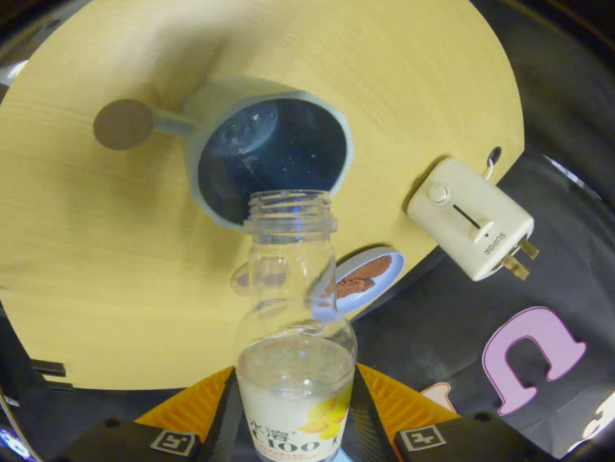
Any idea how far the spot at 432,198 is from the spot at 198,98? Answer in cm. 33.7
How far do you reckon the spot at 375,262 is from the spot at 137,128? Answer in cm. 44.4
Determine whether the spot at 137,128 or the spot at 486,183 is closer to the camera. spot at 137,128
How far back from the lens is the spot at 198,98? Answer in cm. 14.9
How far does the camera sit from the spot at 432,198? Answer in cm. 36.2
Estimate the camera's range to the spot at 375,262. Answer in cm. 46.9
